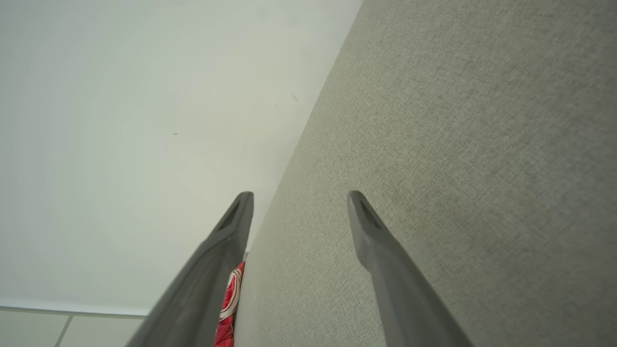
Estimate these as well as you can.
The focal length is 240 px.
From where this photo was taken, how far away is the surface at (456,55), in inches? 5.8 inches
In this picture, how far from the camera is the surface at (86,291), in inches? 34.8 inches
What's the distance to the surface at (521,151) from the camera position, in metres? 0.108 metres
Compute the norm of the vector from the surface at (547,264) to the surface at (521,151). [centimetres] 5.1 centimetres
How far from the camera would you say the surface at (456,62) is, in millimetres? 147 millimetres
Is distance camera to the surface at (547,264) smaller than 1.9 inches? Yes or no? no
